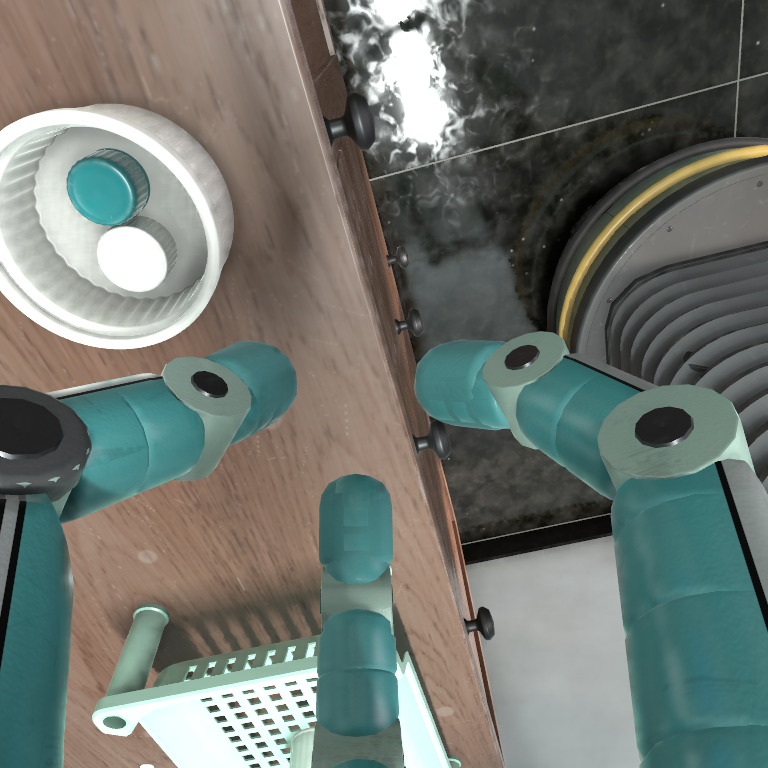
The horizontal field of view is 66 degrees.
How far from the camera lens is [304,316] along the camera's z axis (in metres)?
0.29

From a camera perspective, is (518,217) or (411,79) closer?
(411,79)

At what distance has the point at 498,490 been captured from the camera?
1.41 m

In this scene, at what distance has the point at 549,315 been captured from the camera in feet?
3.52

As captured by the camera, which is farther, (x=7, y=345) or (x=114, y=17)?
(x=7, y=345)

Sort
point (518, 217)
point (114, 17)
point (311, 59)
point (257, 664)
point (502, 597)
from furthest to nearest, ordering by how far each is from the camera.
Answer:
1. point (502, 597)
2. point (518, 217)
3. point (311, 59)
4. point (257, 664)
5. point (114, 17)

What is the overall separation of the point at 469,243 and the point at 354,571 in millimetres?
1019

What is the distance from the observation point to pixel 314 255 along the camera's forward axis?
0.889 feet

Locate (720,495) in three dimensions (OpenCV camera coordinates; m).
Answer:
(0.038, 0.013, 0.066)

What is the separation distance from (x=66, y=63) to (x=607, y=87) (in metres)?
0.96

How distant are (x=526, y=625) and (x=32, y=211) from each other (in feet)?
4.22

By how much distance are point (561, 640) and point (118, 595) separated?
3.576 ft

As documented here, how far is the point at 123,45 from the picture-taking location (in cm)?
22.5

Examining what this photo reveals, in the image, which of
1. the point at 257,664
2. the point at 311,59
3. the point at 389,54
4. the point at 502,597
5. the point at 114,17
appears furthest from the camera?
the point at 502,597

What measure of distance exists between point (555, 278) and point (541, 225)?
0.12 meters

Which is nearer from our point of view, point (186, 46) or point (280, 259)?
point (186, 46)

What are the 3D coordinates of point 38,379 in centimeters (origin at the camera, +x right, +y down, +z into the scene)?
(-17.6, -0.2, 29.9)

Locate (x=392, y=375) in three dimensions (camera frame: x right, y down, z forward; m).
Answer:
(0.004, -0.004, 0.309)

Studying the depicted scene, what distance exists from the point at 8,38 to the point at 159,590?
31.1 centimetres

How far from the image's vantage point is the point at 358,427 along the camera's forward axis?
1.057 ft

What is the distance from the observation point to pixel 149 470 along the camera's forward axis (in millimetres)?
89

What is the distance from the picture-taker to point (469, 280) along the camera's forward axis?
1.13 metres

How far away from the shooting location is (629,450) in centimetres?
7.8
